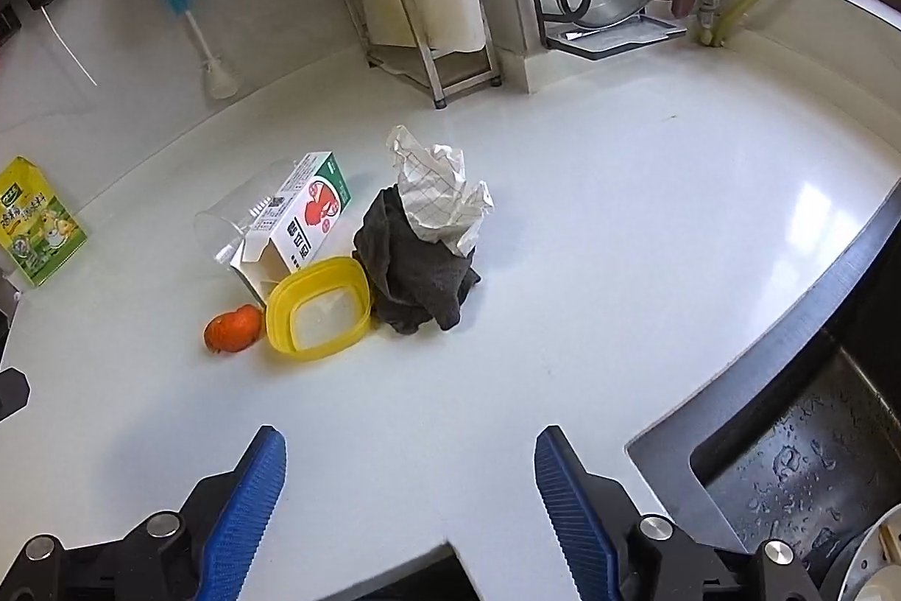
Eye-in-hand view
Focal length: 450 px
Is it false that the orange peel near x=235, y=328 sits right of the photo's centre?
yes

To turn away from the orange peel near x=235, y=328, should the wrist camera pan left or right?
right

